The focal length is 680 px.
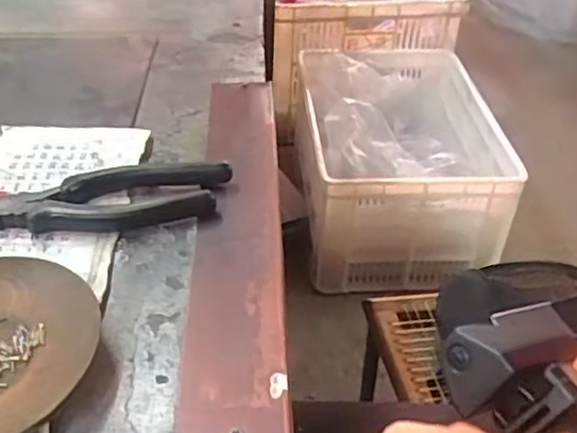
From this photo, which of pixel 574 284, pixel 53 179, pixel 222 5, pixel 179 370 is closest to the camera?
pixel 179 370

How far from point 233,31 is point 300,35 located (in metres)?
0.933

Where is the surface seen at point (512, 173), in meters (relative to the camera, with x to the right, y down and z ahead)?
(0.373, -0.071, 1.143)

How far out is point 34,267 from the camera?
0.355m

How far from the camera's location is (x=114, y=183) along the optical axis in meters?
0.422

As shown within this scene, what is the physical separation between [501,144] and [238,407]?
3.364ft

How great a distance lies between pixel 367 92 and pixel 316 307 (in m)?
0.453

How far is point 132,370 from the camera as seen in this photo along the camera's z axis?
0.322 meters

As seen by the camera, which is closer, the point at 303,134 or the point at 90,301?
the point at 90,301

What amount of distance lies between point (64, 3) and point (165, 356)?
501 mm

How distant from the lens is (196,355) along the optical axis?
32.9cm

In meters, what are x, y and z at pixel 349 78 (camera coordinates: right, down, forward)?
(0.118, -0.269, 1.312)

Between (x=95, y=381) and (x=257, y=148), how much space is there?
21.0 cm

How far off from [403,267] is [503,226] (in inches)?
7.53

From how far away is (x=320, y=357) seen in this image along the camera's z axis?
3.829 ft

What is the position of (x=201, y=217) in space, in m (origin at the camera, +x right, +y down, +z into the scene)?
(-0.053, 0.001, 0.408)

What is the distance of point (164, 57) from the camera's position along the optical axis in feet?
1.915

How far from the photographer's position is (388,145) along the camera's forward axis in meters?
1.239

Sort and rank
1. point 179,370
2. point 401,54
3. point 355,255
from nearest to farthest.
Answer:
point 179,370 < point 355,255 < point 401,54

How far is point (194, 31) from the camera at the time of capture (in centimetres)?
62.1

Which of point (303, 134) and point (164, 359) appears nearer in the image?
point (164, 359)

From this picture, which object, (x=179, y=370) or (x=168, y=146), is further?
(x=168, y=146)

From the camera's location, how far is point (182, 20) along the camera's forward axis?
2.113 feet
